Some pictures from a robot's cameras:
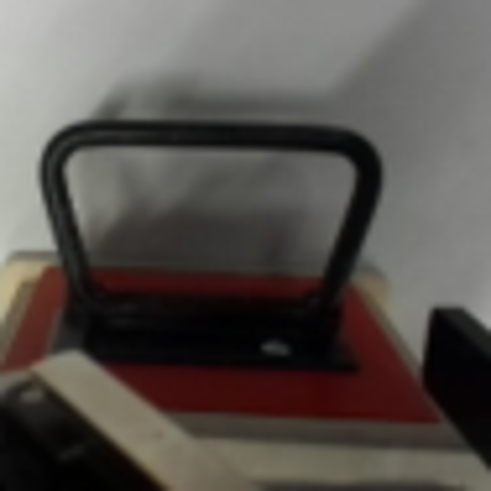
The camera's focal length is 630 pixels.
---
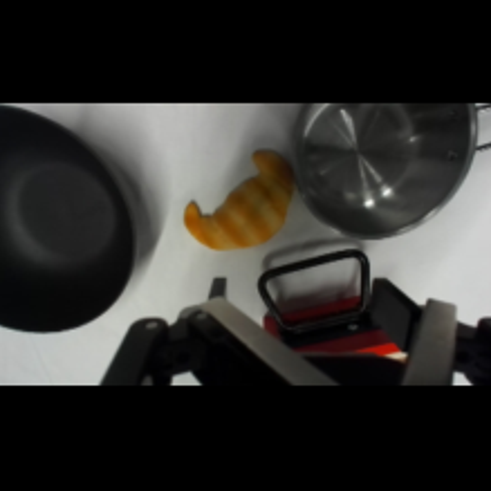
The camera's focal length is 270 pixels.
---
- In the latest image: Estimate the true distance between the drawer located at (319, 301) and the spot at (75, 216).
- They're about 25.8 cm apart.
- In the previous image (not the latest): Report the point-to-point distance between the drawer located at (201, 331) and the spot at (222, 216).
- My estimate is 6.4 cm.
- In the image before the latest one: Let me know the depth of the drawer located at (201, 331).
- 18.9 cm or so.
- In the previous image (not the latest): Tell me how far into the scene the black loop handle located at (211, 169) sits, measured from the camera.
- 23.4 cm.
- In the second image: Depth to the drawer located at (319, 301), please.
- 29.1 cm from the camera.
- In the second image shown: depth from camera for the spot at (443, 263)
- Roughly 27.9 cm from the viewpoint.
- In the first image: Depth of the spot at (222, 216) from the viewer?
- Somewhere near 24.1 cm.
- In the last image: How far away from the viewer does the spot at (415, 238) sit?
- It's 27.1 cm away.
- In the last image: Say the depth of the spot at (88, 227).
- Roughly 25.9 cm from the viewpoint.
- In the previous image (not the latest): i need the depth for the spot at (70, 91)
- 21.8 cm from the camera.
